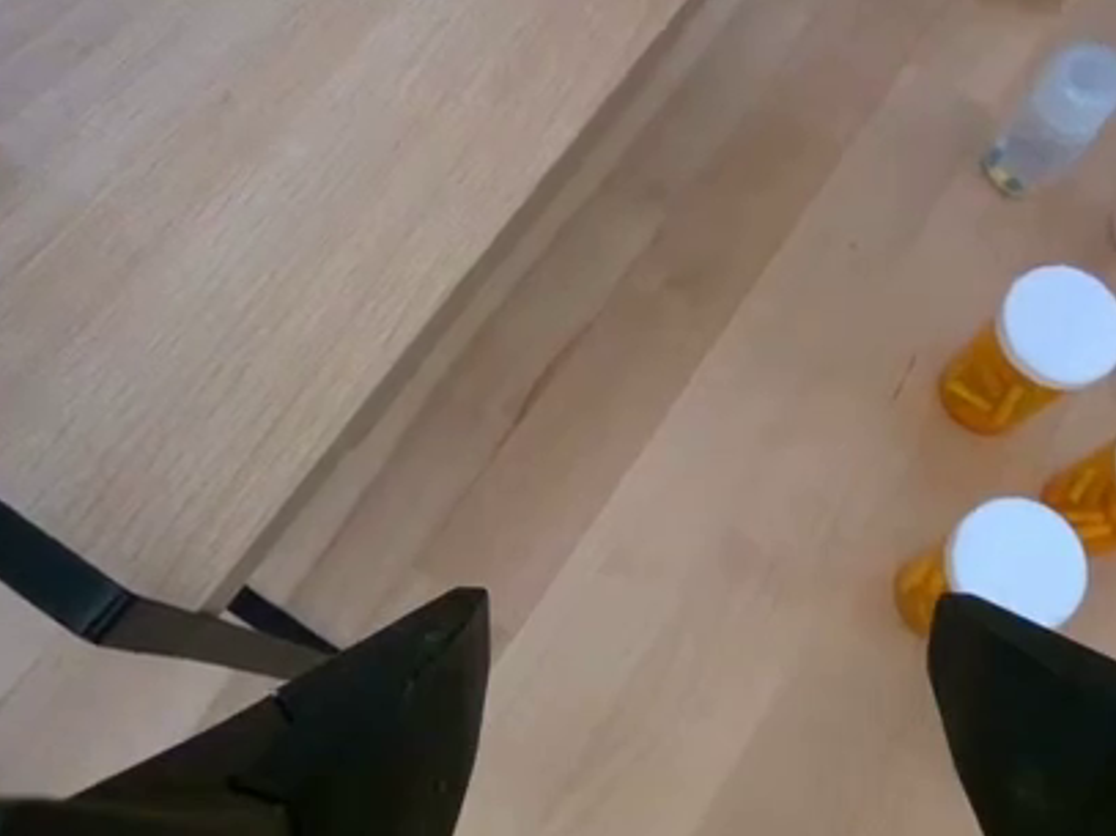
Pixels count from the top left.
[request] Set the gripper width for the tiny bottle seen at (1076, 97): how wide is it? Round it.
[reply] It measures about 3 cm.
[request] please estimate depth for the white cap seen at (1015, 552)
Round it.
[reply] 28 cm from the camera.
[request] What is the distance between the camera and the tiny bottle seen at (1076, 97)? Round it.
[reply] The tiny bottle seen at (1076, 97) sits about 34 cm away.
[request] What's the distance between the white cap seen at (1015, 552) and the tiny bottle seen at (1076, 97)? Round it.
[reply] Somewhere around 19 cm.
